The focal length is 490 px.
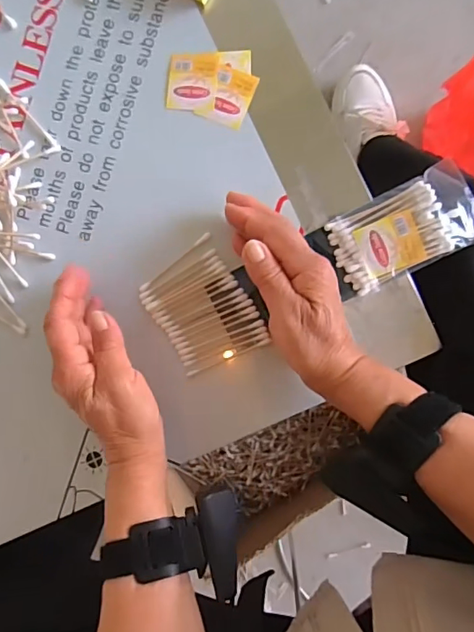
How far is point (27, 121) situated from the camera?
407 millimetres

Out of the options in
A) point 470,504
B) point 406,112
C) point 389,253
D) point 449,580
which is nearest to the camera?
point 470,504

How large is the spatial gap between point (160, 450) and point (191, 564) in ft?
0.252

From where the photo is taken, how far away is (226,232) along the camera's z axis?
15.57 inches

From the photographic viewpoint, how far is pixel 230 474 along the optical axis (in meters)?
0.806

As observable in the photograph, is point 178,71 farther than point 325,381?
Yes

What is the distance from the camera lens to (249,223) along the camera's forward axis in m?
0.348

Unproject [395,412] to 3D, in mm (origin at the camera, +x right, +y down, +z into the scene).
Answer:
(96, 59, 303)

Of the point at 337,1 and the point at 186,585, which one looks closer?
the point at 186,585

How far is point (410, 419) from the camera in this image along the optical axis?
0.975 ft

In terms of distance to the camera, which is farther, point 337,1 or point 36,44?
point 337,1

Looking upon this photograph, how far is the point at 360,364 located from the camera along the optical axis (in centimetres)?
32.8

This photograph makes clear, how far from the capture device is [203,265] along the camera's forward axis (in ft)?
1.309

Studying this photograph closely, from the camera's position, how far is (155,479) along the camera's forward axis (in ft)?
1.087

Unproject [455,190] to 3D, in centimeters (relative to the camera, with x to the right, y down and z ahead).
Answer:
(16.1, -9.2, 37.5)

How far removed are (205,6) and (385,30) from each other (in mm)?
553

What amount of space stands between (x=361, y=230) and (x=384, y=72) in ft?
1.911

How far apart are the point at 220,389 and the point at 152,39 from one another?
289mm

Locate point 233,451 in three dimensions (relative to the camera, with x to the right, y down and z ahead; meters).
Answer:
(-0.006, 0.223, 0.802)

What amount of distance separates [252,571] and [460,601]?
62.2cm

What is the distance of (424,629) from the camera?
281 millimetres

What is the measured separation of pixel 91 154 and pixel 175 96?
0.274 feet

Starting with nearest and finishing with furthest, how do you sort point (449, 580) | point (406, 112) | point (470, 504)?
point (470, 504) < point (449, 580) < point (406, 112)
